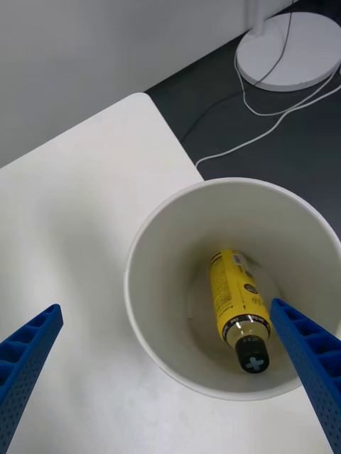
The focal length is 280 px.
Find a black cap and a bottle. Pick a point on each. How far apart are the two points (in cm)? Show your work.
Black cap: pixel (251, 353), depth ≈ 27.8 cm
Bottle: pixel (241, 316), depth ≈ 31.2 cm
Gap across the image ≈ 2.7 cm
Depth gap = 31.2 − 27.8 = 3.4 cm
Straight-line distance = √(gap across the image² + depth gap²) = √(2.7² + 3.4²) = 4.3 cm
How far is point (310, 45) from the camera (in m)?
1.547
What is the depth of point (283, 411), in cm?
40.0
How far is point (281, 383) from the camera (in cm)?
22.3
